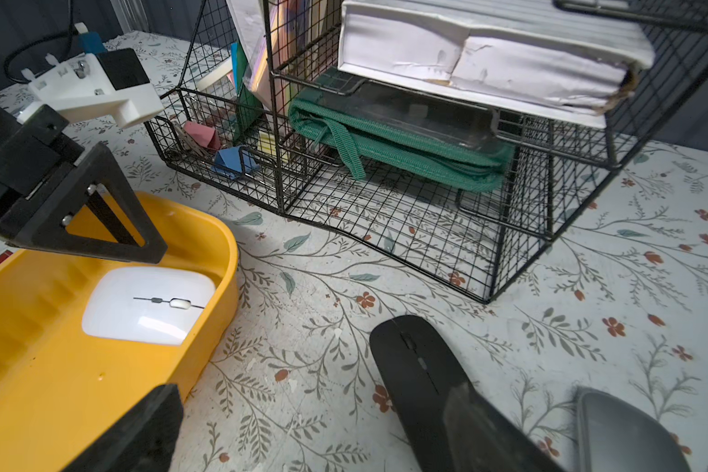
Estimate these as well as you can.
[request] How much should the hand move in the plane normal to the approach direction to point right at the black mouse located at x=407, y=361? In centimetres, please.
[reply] Right: 6.6 centimeters, down: 9.6 centimeters.
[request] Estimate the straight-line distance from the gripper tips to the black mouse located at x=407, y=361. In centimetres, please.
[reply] 15.4 centimeters.
